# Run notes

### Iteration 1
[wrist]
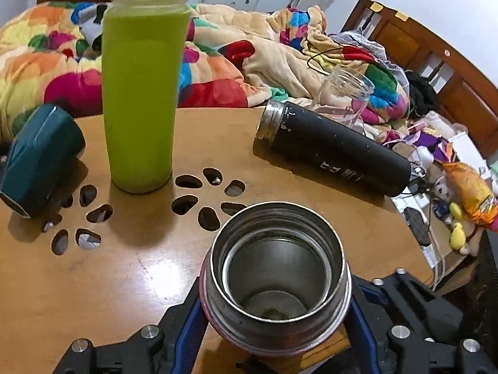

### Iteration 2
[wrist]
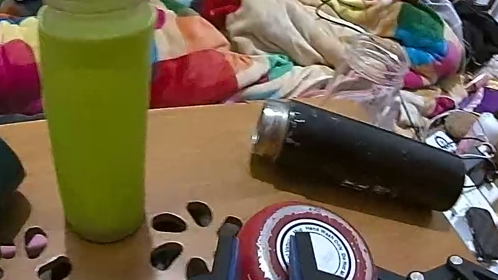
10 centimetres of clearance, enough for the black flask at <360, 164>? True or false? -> True
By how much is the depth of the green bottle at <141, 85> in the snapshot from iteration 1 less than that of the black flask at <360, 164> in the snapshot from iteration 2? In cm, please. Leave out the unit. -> 18.8
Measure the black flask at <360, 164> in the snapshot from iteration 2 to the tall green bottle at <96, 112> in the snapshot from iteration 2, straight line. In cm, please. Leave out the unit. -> 22.7
